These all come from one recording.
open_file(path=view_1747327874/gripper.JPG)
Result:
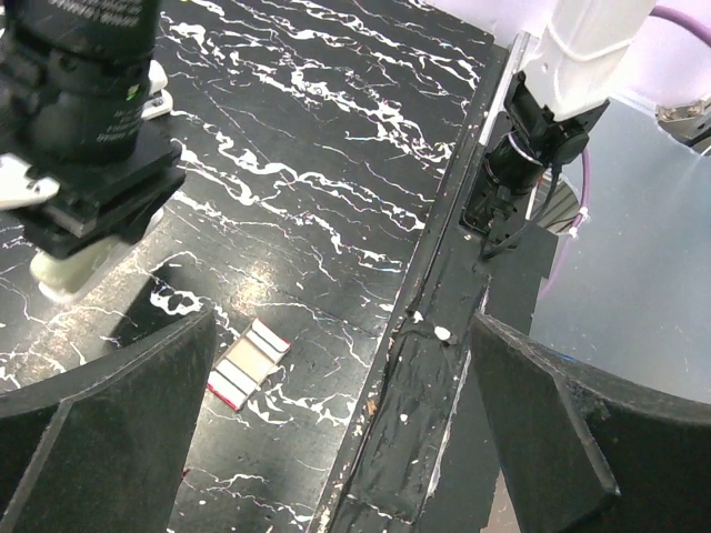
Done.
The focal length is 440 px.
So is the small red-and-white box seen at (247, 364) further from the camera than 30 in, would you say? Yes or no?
No.
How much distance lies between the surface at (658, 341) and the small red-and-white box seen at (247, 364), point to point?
17.4 in.
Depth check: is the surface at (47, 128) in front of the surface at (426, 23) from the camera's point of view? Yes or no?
Yes.
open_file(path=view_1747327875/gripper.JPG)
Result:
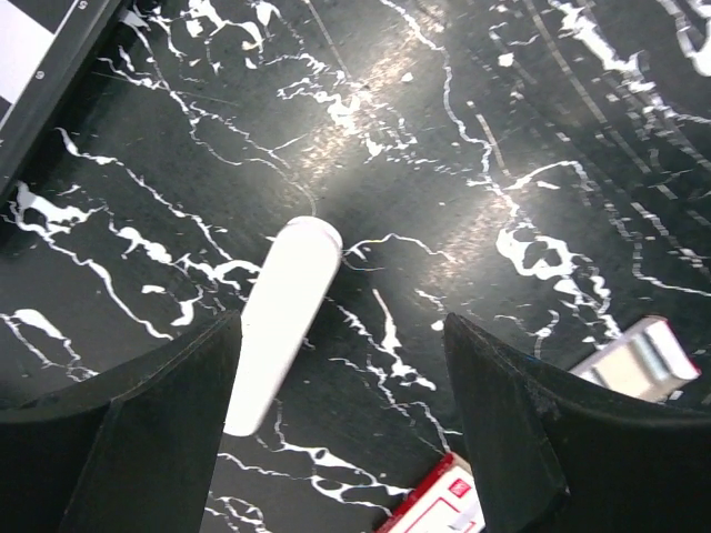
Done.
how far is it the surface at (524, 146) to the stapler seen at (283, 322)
5.8 in.
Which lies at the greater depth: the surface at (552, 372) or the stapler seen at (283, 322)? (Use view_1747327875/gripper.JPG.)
The stapler seen at (283, 322).
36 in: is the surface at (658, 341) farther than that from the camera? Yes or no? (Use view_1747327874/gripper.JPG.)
No.
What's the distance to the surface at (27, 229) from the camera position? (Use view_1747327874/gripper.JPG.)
8.0 in.
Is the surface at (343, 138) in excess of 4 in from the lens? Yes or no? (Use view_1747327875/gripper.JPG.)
Yes.
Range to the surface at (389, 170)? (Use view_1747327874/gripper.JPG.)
19.4 in.
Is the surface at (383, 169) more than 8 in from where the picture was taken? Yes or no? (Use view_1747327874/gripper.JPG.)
Yes.
